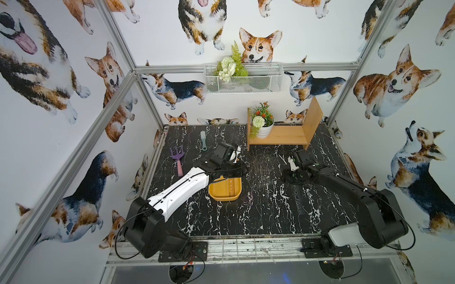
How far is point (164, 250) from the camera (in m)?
0.542
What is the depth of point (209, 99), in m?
1.119
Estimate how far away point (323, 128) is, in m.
1.233
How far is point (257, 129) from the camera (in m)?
0.969
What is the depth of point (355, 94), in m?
1.023
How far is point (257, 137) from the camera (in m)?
1.056
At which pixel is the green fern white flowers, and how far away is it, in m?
(229, 67), 0.803 m
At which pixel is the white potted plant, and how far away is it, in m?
(264, 131), 0.988 m
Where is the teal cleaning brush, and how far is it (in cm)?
(203, 134), 118.0 cm
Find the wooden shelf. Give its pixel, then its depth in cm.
(280, 135), 107.9 cm
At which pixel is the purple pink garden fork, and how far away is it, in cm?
(178, 155), 108.1 cm
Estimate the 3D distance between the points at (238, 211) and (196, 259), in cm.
26.2
